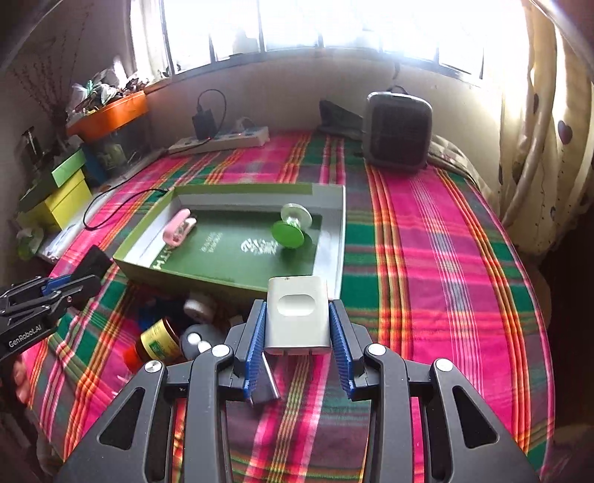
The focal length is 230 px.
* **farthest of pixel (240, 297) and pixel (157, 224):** Pixel (157, 224)
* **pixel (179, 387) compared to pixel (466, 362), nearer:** Pixel (179, 387)
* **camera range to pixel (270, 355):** 0.163 meters
